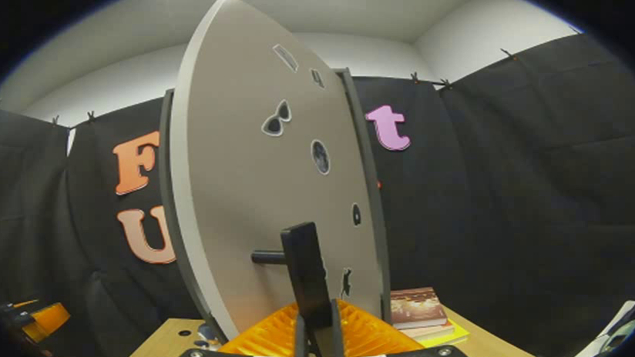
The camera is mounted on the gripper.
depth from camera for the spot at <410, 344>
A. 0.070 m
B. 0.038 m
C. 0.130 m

A

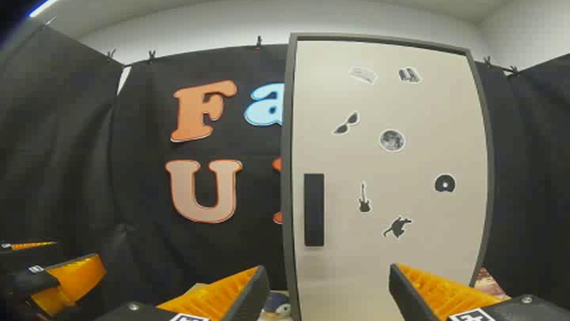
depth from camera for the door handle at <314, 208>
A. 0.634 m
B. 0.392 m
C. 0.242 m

B

